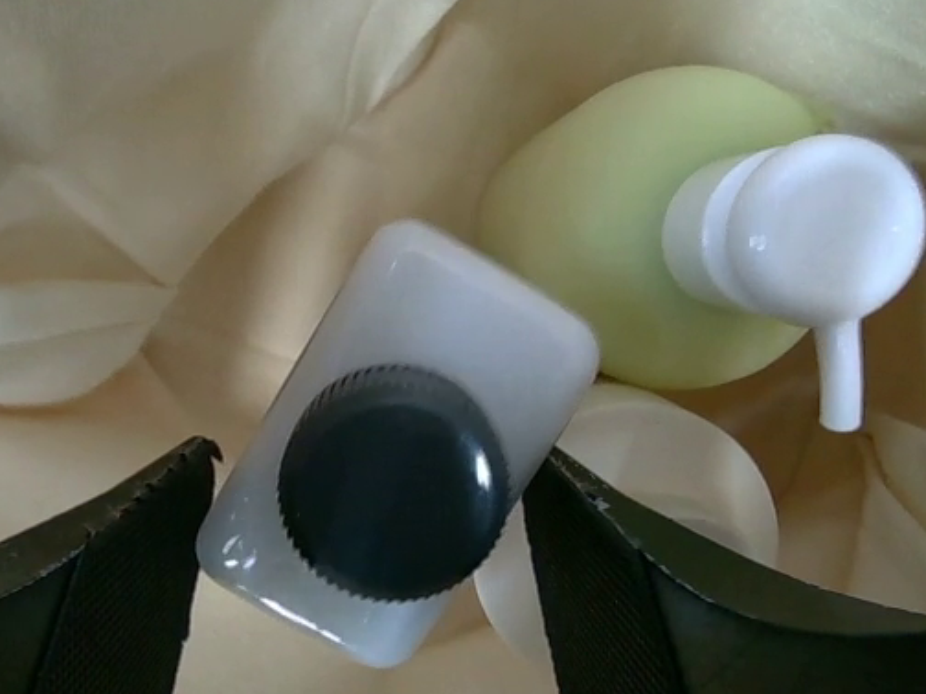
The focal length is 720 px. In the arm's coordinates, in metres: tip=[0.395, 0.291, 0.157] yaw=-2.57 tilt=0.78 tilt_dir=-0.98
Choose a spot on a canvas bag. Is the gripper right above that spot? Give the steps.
Canvas bag: at (54, 96)
Spot straight below the gripper: (364, 447)
Gap right in the image ≈ -0.049 m
Gap up in the image ≈ 0.062 m
Image right, in the arm's axes = (cos(yaw), sin(yaw)) = (cos(-2.57), sin(-2.57)) = (-0.841, -0.541)
Image up, in the arm's axes = (-sin(yaw), cos(yaw)) = (0.541, -0.841)
Move = gap right × image right + gap up × image up = -0.049 × (-0.841, -0.541) + 0.062 × (0.541, -0.841) = (0.075, -0.026) m
Goal = tip + move = (0.395, 0.291) + (0.075, -0.026) = (0.470, 0.265) m
Distance to move = √(0.075² + (-0.026)²) = 0.079 m
Lined up (within 0.02 m)? 0.079 ≥ 0.02, so no
